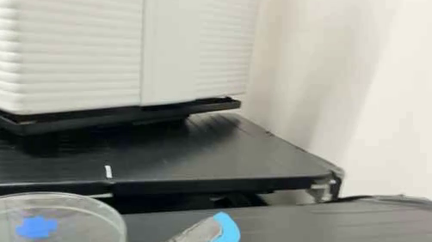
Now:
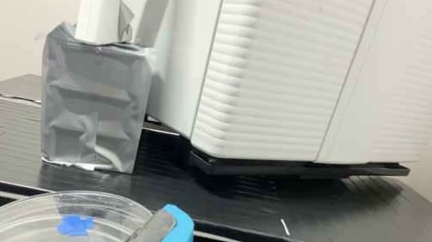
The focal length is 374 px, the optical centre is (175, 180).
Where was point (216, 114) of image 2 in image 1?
[5, 66]
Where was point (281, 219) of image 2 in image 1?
[106, 165]
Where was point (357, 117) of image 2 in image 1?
[169, 54]
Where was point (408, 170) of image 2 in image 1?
[239, 102]
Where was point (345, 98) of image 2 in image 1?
[149, 35]
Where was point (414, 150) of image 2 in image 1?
[237, 82]
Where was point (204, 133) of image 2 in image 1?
[0, 90]
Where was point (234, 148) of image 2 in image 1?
[39, 101]
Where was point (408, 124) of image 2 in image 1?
[223, 57]
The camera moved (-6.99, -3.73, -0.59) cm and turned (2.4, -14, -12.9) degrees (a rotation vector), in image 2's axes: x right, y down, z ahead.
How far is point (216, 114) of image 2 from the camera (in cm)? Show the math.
Same point in image 1: (5, 66)
Lens distortion: small
Corrected for the turn = (5, 66) rotated by (-2.4, 14, 12.9) degrees = (132, 67)
Parallax in x = 132 - 216 = -84 px
Pixels from centre = 132 - 175 = -43 px
Depth = (focal length * move right - pixels from centre * move ahead) / parallax = (374 * (-6.99) - (-43) * (-0.59)) / (-84) = (-2614.26 - 25.37) / (-84) = -2639.63 / (-84) = 31.4 cm
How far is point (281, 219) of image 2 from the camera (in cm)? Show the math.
Same point in image 1: (106, 165)
Lens distortion: small
Corrected for the turn = (106, 165) rotated by (-2.4, 14, 12.9) degrees = (201, 176)
Parallax in x = 201 - 281 = -80 px
Pixels from centre = 201 - 175 = 26 px
Depth = (focal length * move right - pixels from centre * move ahead) / parallax = (374 * (-6.99) - 26 * (-0.59)) / (-80) = (-2614.26 - (-15.34)) / (-80) = -2598.92 / (-80) = 32.5 cm
